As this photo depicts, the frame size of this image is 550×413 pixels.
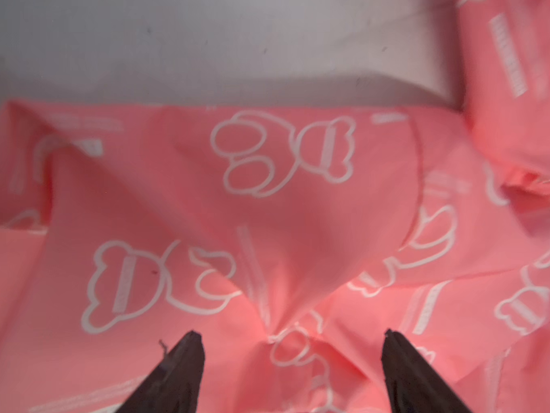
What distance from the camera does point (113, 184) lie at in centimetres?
12.2

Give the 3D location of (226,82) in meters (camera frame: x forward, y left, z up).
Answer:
(0.143, 0.025, 0.061)

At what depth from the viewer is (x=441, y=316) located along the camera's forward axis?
14.8cm

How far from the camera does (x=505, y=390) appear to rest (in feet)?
0.634

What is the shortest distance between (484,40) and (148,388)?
0.195 meters

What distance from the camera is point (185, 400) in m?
0.080

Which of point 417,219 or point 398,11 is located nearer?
point 417,219

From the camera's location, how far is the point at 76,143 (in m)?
0.115

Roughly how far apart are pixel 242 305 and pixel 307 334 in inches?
1.68

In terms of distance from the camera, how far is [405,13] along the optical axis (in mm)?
154

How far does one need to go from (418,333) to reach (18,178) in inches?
7.98

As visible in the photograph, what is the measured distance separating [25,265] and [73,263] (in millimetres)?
21

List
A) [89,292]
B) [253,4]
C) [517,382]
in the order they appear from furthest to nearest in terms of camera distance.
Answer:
1. [517,382]
2. [253,4]
3. [89,292]

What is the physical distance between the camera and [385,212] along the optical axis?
4.85 inches

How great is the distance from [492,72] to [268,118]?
0.404ft

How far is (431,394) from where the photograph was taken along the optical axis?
67 mm

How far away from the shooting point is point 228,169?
0.123 meters

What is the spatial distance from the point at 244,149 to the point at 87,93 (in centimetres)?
7.9

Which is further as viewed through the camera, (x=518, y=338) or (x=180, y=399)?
(x=518, y=338)

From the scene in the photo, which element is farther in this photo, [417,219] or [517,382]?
[517,382]

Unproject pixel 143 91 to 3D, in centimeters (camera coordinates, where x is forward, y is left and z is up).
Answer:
(13.7, 6.4, 5.3)

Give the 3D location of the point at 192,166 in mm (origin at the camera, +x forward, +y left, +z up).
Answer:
(123, 36, 17)

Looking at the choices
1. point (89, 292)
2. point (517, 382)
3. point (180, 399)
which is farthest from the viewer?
point (517, 382)
